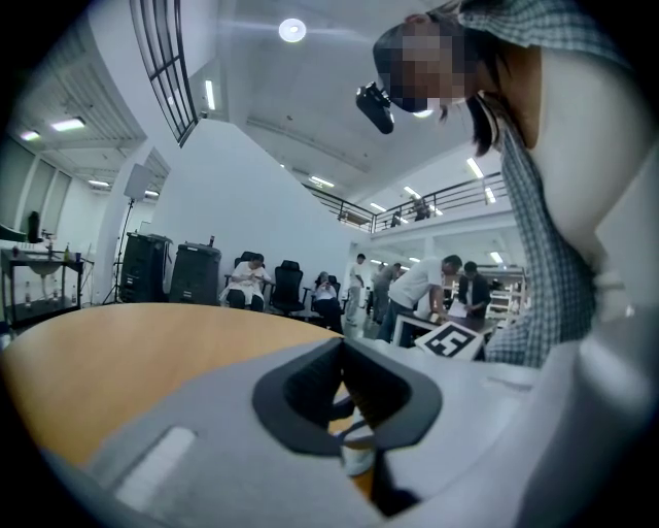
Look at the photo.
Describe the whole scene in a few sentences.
A fisheye view looks out past a dark gripper, with a rounded wooden surface beside it and a person in a checked shirt leaning in at the upper right. Behind them is a bright white hall where some people sit on chairs and others stand around a table. Large black boxes stand by the wall, and a railing runs along the upper level.
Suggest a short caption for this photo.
Gripper's fisheye view of a busy hall
Between the table at (216,345) and pixel (407,142), what's the distance? Reply in plain English.
They're about 5.67 meters apart.
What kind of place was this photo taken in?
It was taken in a large, bright indoor space with white walls, a high ceiling and an upper level with railings.
is the table at (216,345) closer than 0.2 meters to the camera
(Y/N)
N
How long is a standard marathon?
About 42.2 kilometres (26.2 miles)
